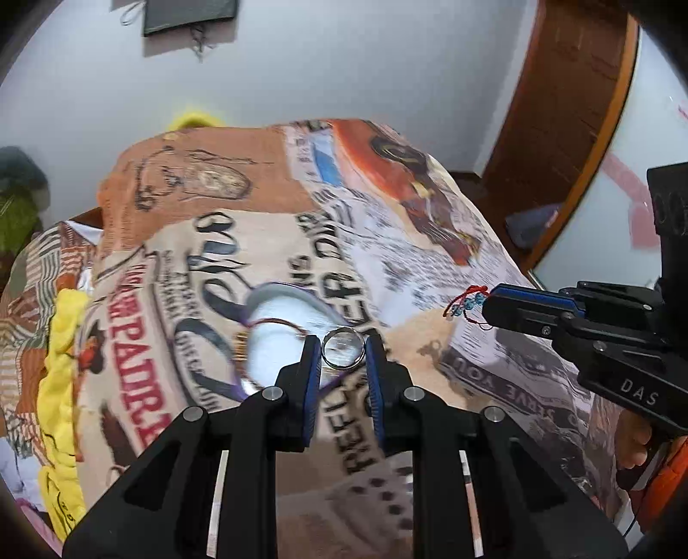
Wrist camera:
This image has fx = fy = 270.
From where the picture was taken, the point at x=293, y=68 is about 92 centimeters away.
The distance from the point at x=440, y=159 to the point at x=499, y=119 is 64 centimeters.
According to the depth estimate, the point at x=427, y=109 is 136 centimeters from the camera.
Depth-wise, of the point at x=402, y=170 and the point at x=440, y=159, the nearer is the point at x=402, y=170.
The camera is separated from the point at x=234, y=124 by 102 centimeters.
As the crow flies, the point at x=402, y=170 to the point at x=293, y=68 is 89 centimeters.
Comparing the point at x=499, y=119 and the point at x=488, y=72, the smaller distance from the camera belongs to the point at x=488, y=72.
